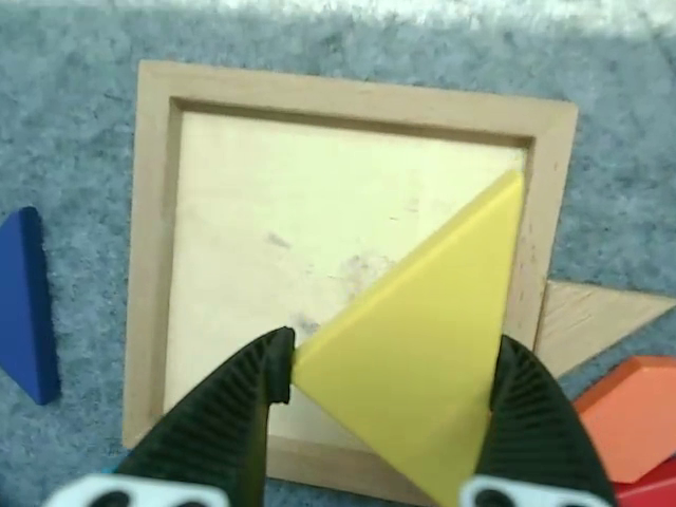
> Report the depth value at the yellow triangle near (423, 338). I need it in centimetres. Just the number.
11
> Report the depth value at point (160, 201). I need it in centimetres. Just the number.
14
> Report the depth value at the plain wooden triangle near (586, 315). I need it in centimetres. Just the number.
13
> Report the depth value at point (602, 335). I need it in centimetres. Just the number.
13
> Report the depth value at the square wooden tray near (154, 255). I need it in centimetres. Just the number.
14
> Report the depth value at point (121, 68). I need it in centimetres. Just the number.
15
